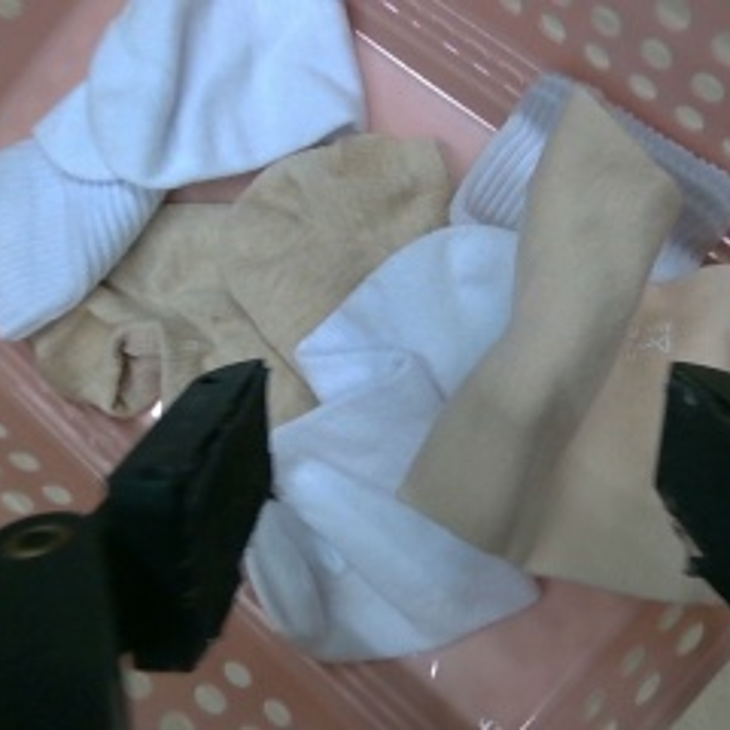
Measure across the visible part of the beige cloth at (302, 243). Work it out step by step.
Actual span: about 12.3 cm
Endpoints: (126, 416), (409, 140)
Apparent span = sqrt((409 - 126)^2 + (416 - 140)^2) = 395 px
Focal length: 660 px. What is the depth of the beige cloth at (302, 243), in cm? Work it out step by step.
Depth = focal length * actual span / apparent span = 660 * 12.3 / 395 = 20.6 cm
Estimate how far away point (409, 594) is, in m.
0.18
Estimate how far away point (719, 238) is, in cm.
18.3
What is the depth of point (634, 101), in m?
0.18
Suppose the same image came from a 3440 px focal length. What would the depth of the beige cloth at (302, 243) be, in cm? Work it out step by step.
Depth = focal length * actual span / apparent span = 3440 * 12.3 / 395 = 107.1 cm
